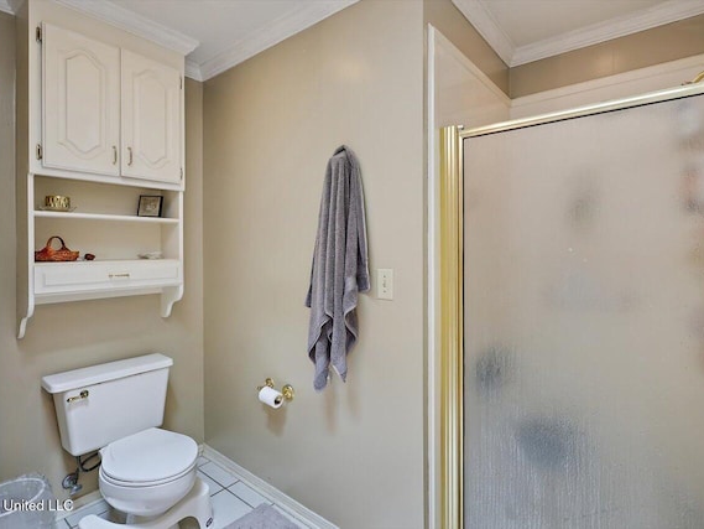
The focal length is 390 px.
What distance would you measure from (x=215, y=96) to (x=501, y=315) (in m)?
2.04

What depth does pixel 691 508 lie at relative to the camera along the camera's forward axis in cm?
109

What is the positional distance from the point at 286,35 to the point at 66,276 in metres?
1.51

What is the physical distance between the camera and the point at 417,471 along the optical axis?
149cm

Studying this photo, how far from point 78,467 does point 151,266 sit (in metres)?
1.06

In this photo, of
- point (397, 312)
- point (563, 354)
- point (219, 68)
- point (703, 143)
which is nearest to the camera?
point (703, 143)

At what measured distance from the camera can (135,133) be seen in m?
1.91

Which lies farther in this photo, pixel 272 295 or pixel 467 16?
pixel 272 295

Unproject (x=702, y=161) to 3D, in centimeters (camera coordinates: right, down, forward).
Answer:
(97, -29, 106)

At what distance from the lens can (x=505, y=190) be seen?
140 centimetres

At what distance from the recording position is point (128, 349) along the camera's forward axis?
218cm

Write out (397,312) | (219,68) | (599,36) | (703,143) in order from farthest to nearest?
(219,68), (599,36), (397,312), (703,143)

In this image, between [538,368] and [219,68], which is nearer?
[538,368]

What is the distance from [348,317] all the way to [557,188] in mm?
908

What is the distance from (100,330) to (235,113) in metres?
1.38

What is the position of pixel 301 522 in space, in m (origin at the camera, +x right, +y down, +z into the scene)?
(-0.24, 1.24, 1.88)

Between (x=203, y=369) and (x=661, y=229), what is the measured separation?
2.45 m

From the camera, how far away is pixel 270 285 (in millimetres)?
2054

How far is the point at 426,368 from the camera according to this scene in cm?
149

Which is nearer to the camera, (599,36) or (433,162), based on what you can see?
(433,162)

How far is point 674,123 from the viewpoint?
1085mm

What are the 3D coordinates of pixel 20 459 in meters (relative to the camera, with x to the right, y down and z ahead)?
(-1.54, 0.90, 1.85)

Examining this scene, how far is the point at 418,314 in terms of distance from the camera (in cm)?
148
